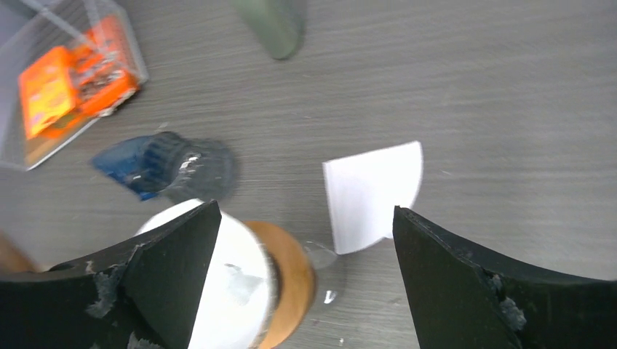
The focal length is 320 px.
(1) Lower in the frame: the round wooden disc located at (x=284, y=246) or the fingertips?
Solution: the round wooden disc located at (x=284, y=246)
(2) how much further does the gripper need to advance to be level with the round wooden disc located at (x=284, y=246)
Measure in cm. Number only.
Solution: 3.0
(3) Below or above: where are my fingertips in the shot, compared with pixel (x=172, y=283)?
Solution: above
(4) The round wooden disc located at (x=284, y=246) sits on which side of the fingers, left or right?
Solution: left
